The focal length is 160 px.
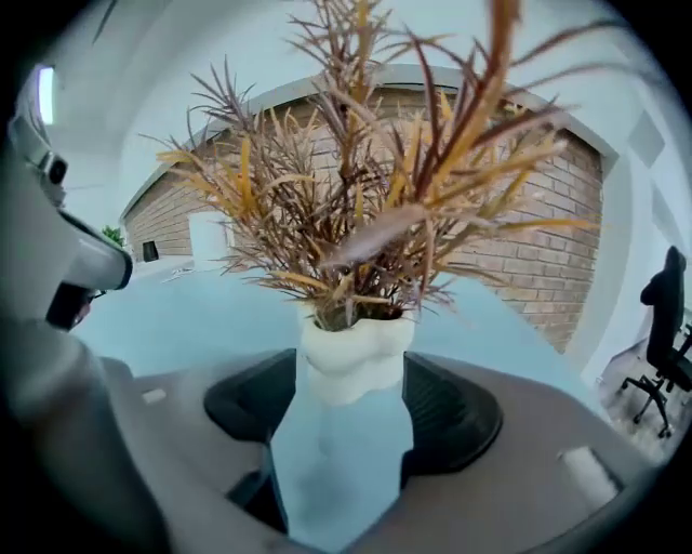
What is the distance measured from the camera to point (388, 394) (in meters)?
0.12

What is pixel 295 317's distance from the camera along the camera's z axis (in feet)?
0.81
